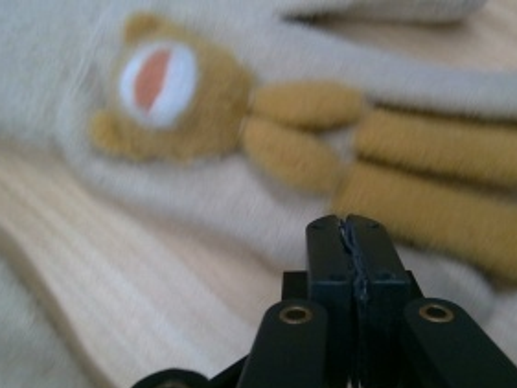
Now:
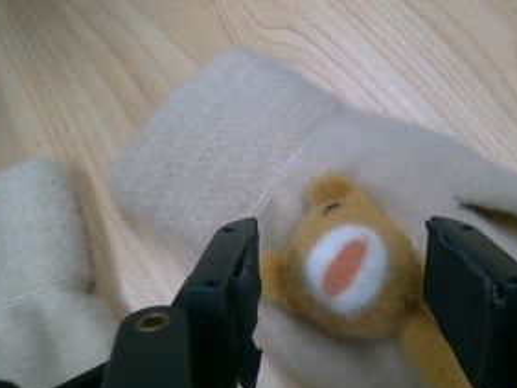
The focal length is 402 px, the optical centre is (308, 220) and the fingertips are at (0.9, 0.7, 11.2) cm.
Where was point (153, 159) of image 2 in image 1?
out of view
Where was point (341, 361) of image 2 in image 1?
[195, 186]
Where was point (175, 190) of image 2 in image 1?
out of view
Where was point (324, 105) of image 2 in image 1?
out of view
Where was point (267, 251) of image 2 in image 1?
[99, 109]
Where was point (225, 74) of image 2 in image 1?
out of view
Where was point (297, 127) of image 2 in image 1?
out of view
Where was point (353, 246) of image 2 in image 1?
[156, 55]
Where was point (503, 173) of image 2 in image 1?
out of view
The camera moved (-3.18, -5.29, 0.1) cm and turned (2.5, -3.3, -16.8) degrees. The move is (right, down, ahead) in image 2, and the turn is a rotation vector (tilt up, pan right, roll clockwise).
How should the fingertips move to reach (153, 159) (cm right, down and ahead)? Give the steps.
Same point in image 1: out of view, so can't triangulate
Depth ≈ 13.0 cm
Right of the camera = (x − centre x) × depth / focal length = (153 − 308) × 13.0 / 402 = -5.0 cm
Down from the camera = (y − centre y) × depth / focal length = (159 − 220) × 13.0 / 402 = -2.0 cm
Offset = (right, down, depth) − fingertips = (-5.0, -2.0, 13.0) − (0.9, 0.7, 11.2) = (-5.9, -2.7, 1.8) cm
Between the fingers? no
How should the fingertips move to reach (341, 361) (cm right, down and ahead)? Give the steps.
Same point in image 1: (195, 186)
Lens distortion: small
Without the rotation = (195, 186) rotated by (-2.5, 3.3, 16.8) degrees = (232, 176)
Disparity in y = 176 − 361 = -185 px
Pixels from centre = 176 − 220 = -44 px
Depth = (focal length × move down − pixels from centre × move ahead) / disparity = (402 × (-5.29) − (-44) × 0.1) / (-185) = (-2126.58 − (-4.4)) / (-185) = -2122.18 / (-185) = 11.5 cm
Right of the camera = (x − centre x) × depth / focal length = (341 − 308) × 11.5 / 402 = 0.9 cm
Down from the camera = (y − centre y) × depth / focal length = (361 − 220) × 11.5 / 402 = 4.0 cm
Offset = (right, down, depth) − fingertips = (0.9, 4.0, 11.5) − (0.9, 0.7, 11.2) = (0.0, 3.3, 0.3) cm
Between the fingers? no
